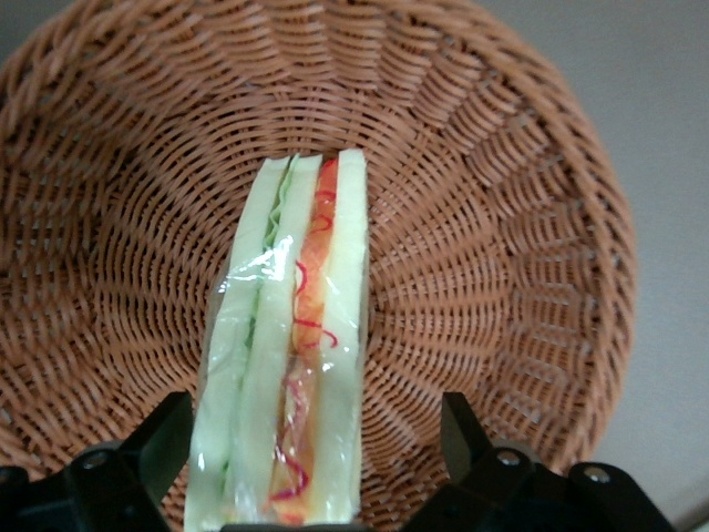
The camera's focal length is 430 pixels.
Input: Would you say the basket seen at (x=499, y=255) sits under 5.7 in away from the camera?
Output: No.
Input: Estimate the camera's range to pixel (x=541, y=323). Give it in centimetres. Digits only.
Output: 20.8
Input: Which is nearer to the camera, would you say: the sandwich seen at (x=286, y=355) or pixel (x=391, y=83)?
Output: sandwich seen at (x=286, y=355)
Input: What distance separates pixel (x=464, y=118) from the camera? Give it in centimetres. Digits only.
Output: 18.7
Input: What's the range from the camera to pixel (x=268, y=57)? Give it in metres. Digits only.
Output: 0.185
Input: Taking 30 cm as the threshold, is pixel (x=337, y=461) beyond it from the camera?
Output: No.
